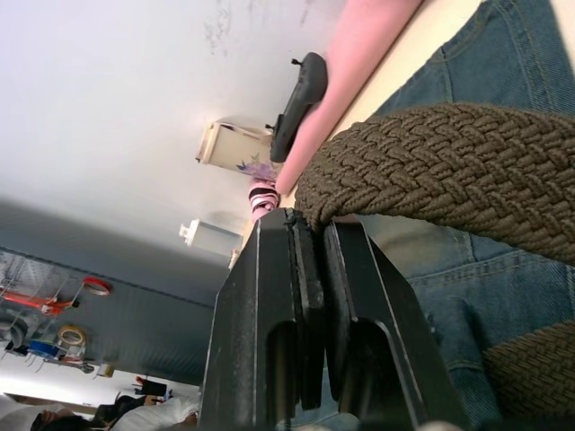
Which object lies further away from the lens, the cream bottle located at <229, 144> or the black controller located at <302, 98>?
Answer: The cream bottle.
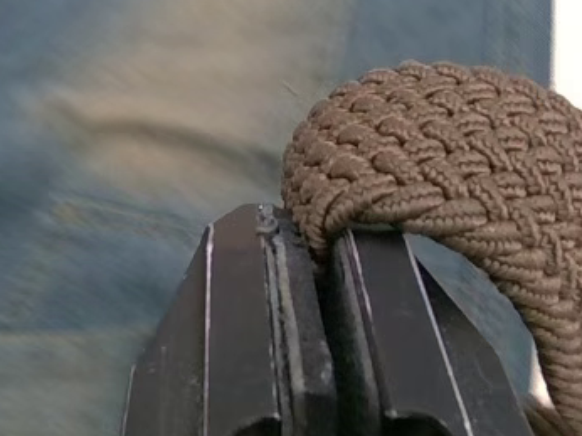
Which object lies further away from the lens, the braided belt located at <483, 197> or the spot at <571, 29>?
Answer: The spot at <571, 29>.
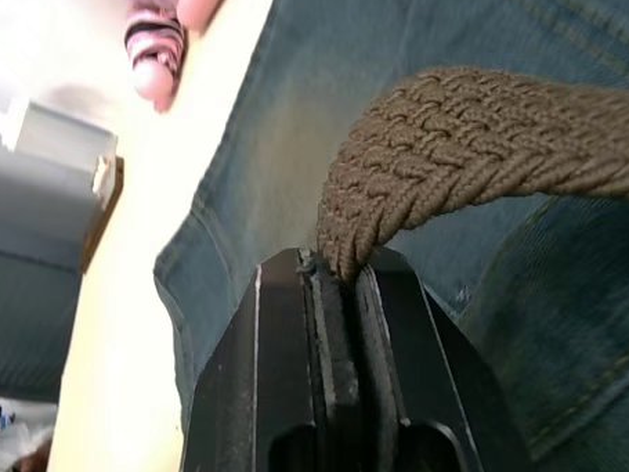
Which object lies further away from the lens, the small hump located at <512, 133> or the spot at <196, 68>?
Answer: The spot at <196, 68>.
